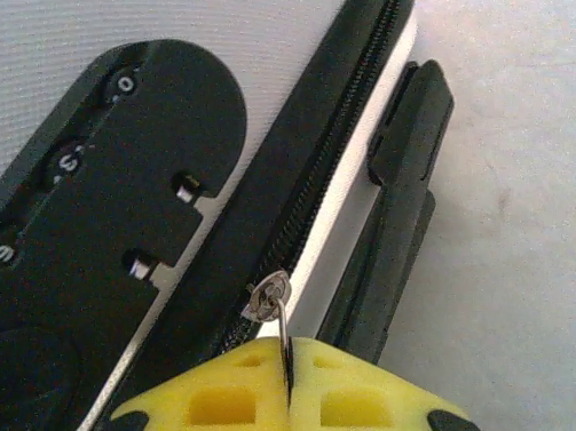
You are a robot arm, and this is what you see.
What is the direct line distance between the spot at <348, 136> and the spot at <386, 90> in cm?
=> 2.5 cm
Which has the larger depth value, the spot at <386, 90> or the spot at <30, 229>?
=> the spot at <386, 90>
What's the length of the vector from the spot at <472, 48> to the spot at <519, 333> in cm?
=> 16.7 cm
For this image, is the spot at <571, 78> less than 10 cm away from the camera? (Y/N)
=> N
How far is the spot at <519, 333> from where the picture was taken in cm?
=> 17.0 cm
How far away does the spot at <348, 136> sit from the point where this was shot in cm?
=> 11.7 cm
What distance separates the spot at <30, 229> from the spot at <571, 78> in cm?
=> 23.6 cm
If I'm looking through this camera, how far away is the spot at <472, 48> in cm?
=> 25.7 cm
